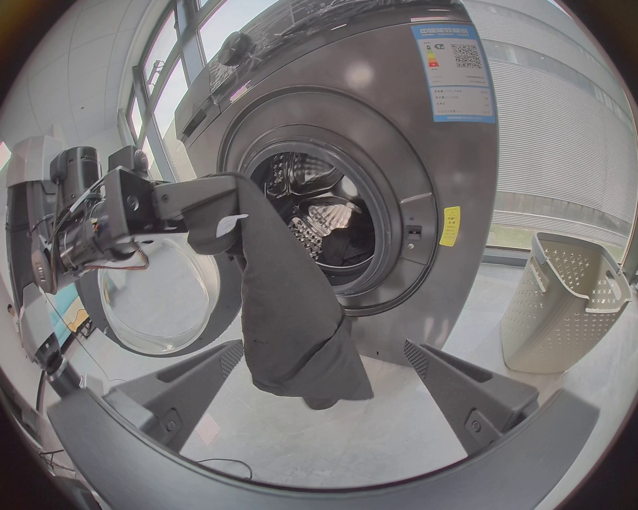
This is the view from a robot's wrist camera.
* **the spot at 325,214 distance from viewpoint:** 61.4 centimeters.
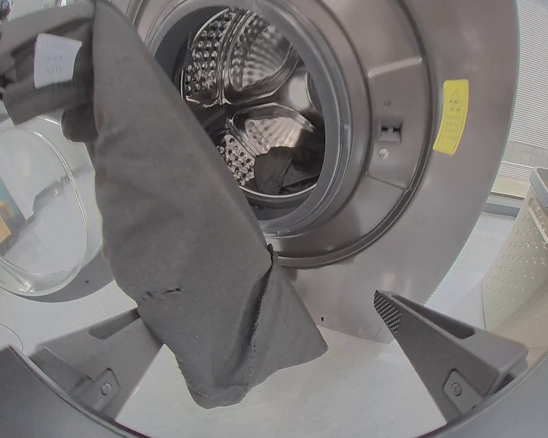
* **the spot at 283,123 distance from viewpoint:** 46.9 centimeters.
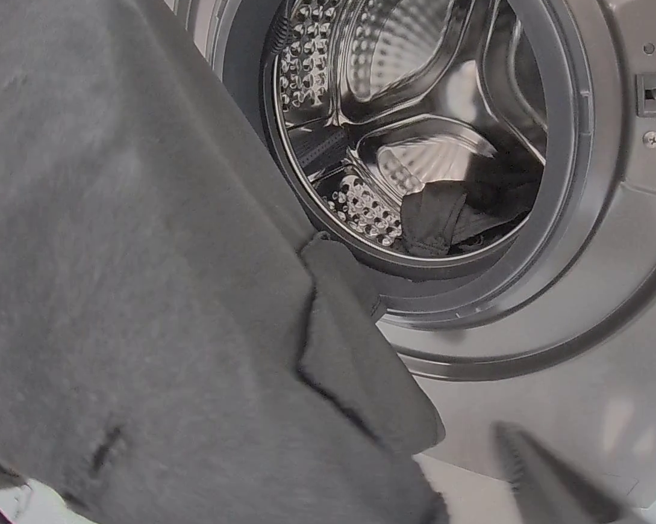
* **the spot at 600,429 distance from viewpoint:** 18.0 centimeters.
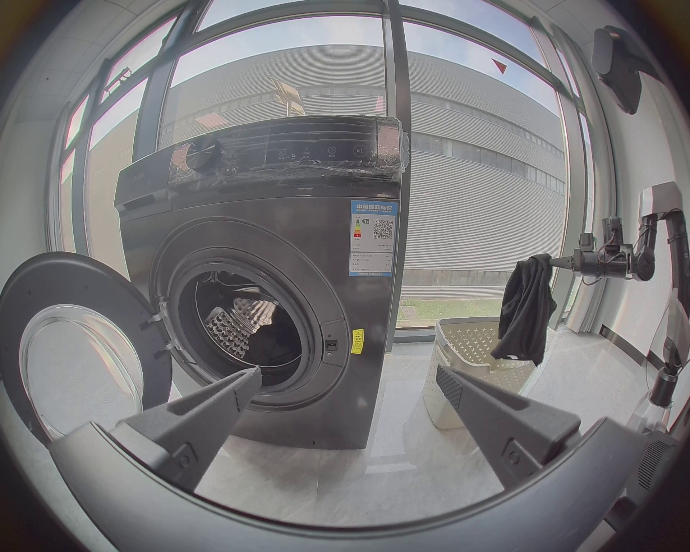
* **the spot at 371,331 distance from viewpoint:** 31.2 centimeters.
